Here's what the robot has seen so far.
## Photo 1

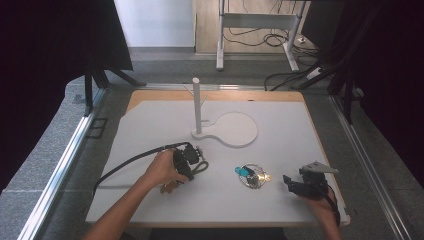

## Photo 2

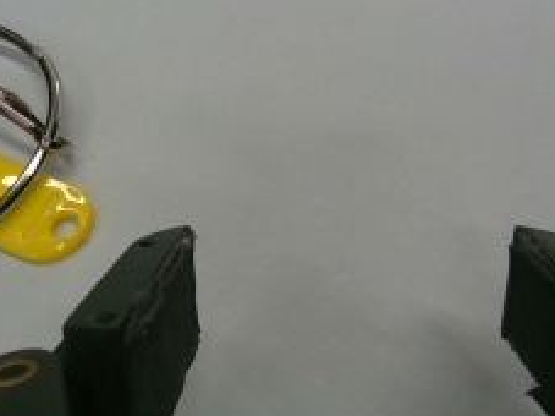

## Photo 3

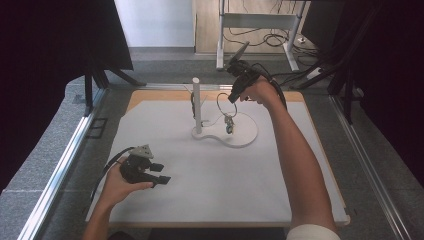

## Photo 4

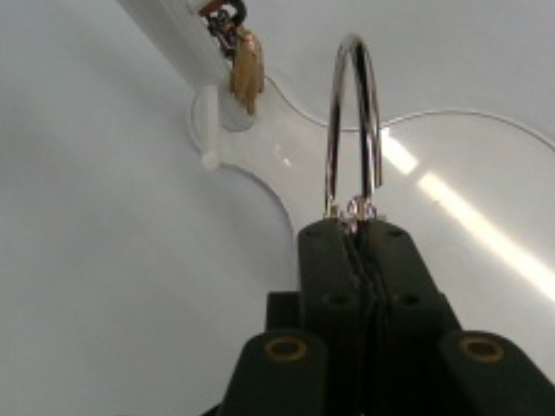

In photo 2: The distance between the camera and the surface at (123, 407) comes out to 2.4 inches.
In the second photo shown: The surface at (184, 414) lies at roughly 4.4 inches from the camera.
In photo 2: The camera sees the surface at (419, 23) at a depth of 6.9 inches.
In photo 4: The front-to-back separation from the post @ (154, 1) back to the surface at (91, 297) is 6.0 inches.
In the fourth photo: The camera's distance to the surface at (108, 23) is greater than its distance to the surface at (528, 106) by 1.7 inches.
